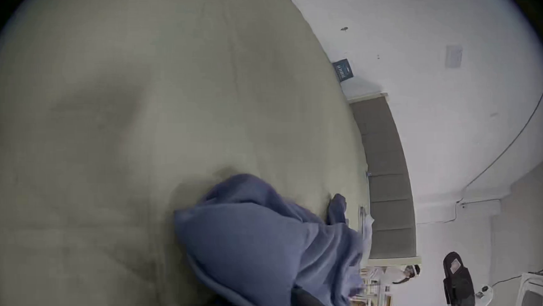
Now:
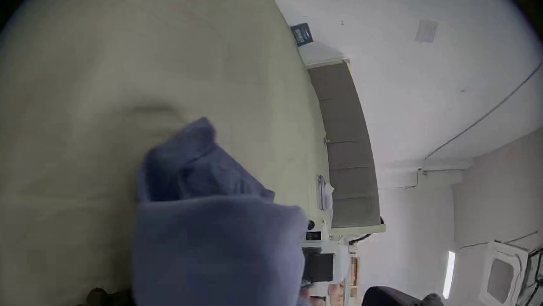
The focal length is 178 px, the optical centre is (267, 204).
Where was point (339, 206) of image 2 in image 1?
[378, 237]
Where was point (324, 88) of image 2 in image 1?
[365, 122]
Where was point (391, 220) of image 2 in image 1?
[428, 256]
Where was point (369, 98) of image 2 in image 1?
[408, 130]
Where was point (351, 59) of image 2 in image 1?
[388, 92]
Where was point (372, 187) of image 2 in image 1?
[409, 219]
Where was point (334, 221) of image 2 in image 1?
[372, 252]
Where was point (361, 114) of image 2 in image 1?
[400, 147]
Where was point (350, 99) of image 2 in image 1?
[389, 133]
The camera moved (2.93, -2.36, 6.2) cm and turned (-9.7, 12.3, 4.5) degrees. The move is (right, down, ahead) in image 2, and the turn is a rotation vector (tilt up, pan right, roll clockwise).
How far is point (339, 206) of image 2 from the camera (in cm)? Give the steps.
Match in image 1: (378, 237)
Lens distortion: too large to triangulate
Depth ≈ 92.9 cm
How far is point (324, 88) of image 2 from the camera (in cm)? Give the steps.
Match in image 1: (365, 122)
Lens distortion: too large to triangulate
Depth ≈ 95.4 cm
